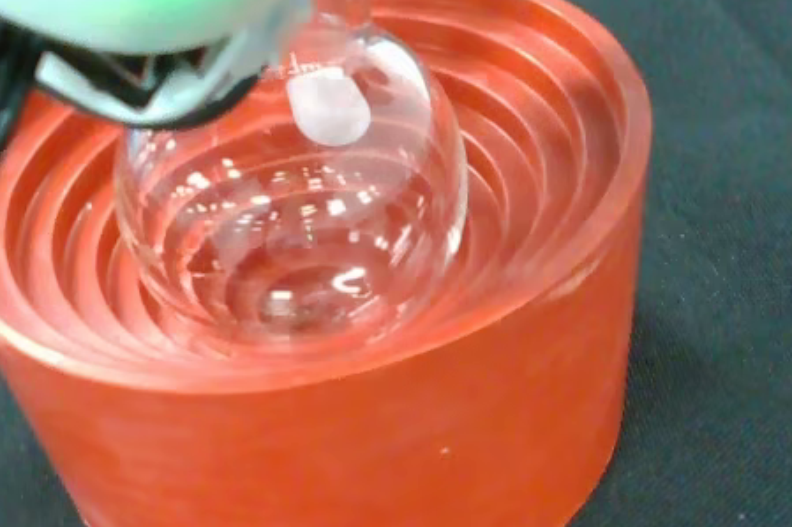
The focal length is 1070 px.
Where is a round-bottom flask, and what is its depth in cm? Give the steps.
Location: (302, 217)
Edges: (149, 289), (443, 94)
Size in pixels = √((443 − 149)² + (289 − 94)²) = 353 px
Real size ≈ 4.7 cm
Distance from the camera = focal length × real size ÷ size in pixels = 1070 × 4.7 ÷ 353 = 14.2 cm
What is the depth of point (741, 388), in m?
0.167
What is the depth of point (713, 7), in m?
0.241
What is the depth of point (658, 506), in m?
0.155
